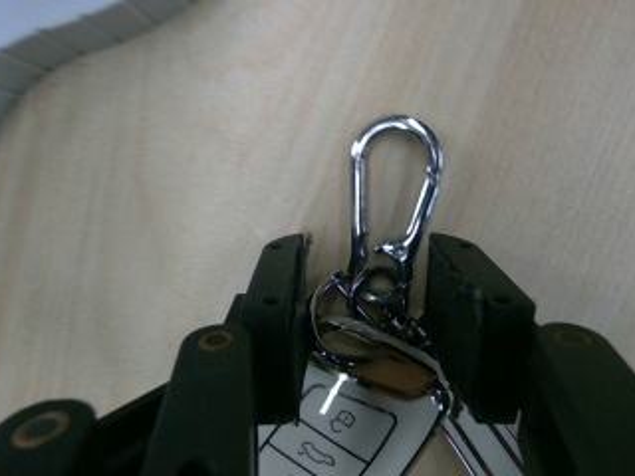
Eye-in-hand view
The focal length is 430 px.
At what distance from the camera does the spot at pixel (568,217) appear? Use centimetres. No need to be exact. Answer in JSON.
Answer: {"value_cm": 11}
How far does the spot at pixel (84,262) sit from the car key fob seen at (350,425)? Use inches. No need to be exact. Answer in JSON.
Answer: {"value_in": 3}
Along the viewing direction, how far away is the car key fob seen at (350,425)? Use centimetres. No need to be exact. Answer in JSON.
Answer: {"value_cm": 10}
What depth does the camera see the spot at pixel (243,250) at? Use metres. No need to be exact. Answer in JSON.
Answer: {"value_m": 0.12}
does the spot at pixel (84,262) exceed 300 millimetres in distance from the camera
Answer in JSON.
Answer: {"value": false}
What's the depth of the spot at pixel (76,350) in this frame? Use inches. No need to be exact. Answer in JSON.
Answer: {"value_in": 5}
